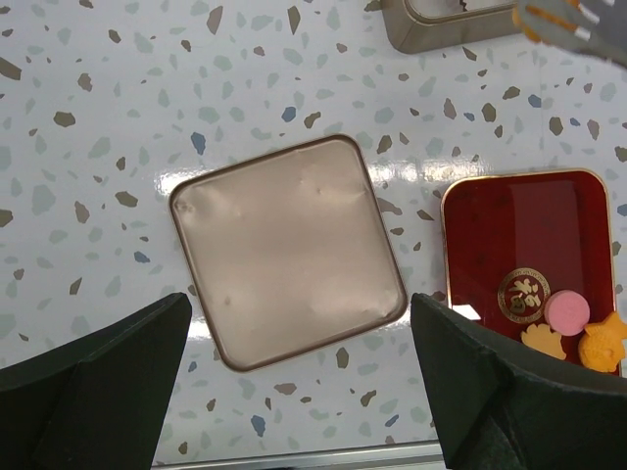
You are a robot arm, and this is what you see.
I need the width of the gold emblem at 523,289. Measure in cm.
approx. 4.8 cm
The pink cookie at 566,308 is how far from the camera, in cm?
approx. 37.4 cm
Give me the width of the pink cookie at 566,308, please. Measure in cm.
approx. 4.5 cm
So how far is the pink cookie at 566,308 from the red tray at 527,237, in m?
approx. 0.080 m
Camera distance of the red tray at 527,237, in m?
approx. 0.378 m
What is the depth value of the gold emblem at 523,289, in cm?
approx. 37.8 cm
